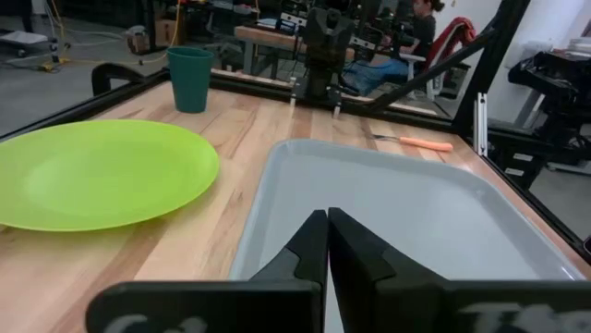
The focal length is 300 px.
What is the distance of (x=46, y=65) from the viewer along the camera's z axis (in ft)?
9.96

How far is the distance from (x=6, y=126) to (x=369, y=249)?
9.141 ft

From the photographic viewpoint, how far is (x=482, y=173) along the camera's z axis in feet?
1.83

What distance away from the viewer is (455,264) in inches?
12.76

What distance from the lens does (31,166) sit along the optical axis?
0.34 metres

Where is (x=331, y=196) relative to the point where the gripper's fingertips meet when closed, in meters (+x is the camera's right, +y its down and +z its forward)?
(0.033, 0.016, 0.285)

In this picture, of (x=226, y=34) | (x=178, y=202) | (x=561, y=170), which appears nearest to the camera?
(x=178, y=202)

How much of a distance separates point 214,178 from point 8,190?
0.671ft

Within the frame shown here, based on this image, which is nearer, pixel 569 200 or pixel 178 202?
pixel 178 202

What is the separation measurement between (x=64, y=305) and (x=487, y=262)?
0.40 meters

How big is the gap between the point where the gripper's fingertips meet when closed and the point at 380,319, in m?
0.06

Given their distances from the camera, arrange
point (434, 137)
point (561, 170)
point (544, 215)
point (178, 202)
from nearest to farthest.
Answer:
1. point (178, 202)
2. point (544, 215)
3. point (434, 137)
4. point (561, 170)

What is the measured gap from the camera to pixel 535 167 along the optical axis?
746 millimetres

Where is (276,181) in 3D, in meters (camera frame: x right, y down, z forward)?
(-0.029, 0.016, 0.398)

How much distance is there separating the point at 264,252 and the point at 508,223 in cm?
33.3

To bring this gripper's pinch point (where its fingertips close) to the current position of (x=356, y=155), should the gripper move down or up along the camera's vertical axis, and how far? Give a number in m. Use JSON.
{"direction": "up", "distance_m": 0.042}

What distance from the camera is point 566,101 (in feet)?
2.18

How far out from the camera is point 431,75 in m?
0.68

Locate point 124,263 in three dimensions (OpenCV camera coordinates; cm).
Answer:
(-15.1, 8.1, 25.6)

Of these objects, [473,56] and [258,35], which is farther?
[258,35]

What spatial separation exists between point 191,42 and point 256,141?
15.092 ft

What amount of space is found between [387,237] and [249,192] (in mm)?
174

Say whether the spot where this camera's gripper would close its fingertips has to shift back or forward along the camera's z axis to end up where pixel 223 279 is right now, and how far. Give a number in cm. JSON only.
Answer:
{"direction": "forward", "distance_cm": 15.0}

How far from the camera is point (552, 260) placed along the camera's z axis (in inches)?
13.14

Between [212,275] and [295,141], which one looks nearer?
[212,275]

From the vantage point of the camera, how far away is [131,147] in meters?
0.42

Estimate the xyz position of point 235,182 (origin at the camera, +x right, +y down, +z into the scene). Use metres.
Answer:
(-0.083, 0.017, 0.391)
